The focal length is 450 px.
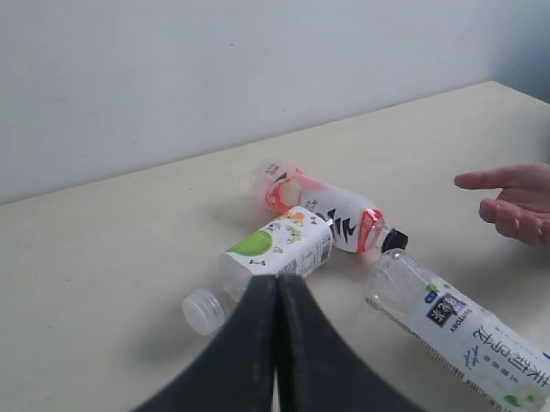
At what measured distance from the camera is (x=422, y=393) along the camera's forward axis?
1.324ft

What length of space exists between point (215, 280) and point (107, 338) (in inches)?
4.70

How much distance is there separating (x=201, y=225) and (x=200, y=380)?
0.507 m

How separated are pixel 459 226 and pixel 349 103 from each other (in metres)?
0.322

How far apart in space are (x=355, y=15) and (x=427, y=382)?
0.541 metres

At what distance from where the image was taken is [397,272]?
436 millimetres

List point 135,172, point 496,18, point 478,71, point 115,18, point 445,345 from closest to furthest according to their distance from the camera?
point 445,345
point 115,18
point 135,172
point 496,18
point 478,71

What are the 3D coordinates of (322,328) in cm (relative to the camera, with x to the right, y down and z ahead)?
(0.9, 2.4, 9.0)

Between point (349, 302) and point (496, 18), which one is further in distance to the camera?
point (496, 18)

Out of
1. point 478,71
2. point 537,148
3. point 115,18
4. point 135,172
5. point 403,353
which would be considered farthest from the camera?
point 478,71

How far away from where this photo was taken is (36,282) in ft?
1.605

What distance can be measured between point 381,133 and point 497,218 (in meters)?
0.371

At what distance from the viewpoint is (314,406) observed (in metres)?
0.064

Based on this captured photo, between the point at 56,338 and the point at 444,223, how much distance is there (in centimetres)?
46.2

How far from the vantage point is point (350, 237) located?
0.505 metres

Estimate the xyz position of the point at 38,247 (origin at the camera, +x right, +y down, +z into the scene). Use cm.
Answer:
(-27.3, 4.7, 53.1)

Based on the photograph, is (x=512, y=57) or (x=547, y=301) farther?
(x=512, y=57)

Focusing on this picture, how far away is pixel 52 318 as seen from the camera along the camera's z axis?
1.489ft

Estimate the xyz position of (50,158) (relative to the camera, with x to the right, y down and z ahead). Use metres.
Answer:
(-0.293, -0.062, 0.595)

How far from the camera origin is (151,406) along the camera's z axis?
0.063 metres

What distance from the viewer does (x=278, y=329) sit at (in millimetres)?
99

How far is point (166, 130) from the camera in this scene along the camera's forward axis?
65.4 centimetres
